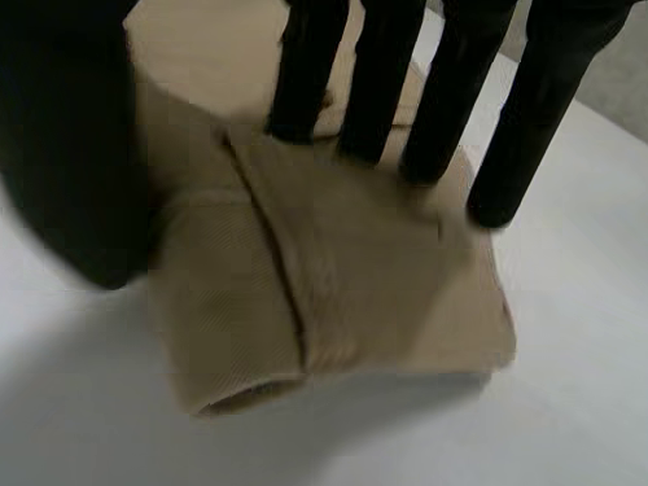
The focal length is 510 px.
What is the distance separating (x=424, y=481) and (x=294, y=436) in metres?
0.044

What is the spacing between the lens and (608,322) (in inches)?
10.76

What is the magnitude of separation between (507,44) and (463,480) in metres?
0.622

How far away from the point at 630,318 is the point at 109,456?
0.905 ft

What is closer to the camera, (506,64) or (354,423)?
(354,423)

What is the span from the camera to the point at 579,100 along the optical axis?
0.643m

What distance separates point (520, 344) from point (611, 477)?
0.061 m

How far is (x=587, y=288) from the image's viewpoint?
290mm

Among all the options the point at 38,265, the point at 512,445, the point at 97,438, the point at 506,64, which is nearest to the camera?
the point at 97,438

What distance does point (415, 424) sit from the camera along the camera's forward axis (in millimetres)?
173

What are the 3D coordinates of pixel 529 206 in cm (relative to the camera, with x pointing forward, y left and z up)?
(34.1, -13.5, 2.4)

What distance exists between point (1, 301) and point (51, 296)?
0.013m

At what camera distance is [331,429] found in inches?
6.21

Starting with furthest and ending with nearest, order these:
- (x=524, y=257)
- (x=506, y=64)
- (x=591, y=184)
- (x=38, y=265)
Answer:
(x=506, y=64), (x=591, y=184), (x=524, y=257), (x=38, y=265)

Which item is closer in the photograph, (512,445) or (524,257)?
(512,445)

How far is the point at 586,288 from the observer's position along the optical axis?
0.290 m

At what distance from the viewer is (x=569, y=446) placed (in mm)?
195

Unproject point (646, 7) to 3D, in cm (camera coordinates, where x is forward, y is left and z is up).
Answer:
(57.8, -35.4, 25.9)

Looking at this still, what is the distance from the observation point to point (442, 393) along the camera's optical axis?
0.188 meters

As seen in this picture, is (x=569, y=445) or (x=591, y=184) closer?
(x=569, y=445)

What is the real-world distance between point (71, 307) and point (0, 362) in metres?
0.025

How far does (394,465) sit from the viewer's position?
0.157 m

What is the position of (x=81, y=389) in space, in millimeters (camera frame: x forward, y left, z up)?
(137, 67, -40)
